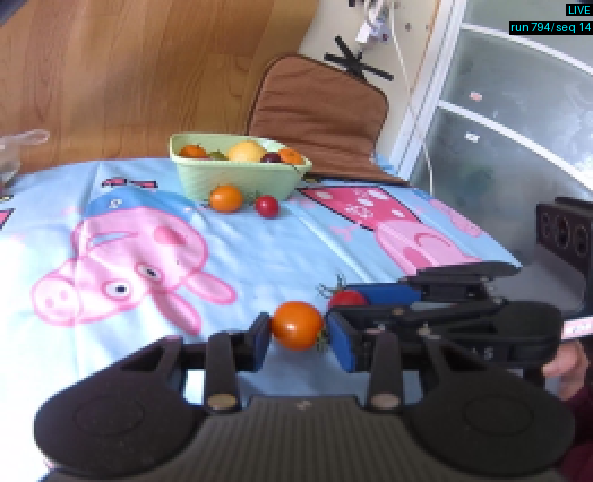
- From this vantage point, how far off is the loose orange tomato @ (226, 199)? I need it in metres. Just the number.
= 0.273
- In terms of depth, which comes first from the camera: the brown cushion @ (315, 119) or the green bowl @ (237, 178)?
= green bowl
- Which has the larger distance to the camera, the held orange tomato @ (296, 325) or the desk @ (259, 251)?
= desk
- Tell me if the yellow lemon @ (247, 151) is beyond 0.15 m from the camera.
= yes
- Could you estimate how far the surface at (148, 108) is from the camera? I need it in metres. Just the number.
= 0.379
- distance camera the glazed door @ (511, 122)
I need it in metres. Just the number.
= 0.475
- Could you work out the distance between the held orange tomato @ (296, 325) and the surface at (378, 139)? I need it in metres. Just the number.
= 0.714
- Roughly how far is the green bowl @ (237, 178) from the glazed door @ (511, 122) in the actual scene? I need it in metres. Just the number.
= 0.659
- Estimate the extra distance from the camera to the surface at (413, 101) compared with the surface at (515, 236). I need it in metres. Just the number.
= 0.124
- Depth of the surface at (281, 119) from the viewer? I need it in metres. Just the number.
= 0.516
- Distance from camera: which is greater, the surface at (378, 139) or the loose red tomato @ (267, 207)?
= surface at (378, 139)
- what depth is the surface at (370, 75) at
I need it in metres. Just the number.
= 0.568
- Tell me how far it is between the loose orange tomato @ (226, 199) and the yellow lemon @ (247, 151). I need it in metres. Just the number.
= 0.077
